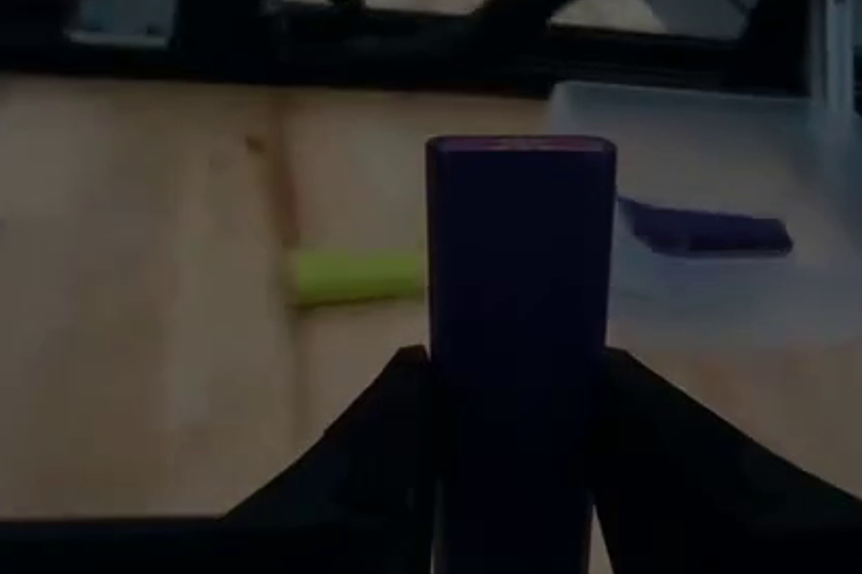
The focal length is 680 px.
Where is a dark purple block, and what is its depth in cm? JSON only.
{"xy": [518, 345], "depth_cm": 8.8}
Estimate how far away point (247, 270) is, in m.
0.292
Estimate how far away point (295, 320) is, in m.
0.278
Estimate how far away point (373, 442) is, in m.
0.073
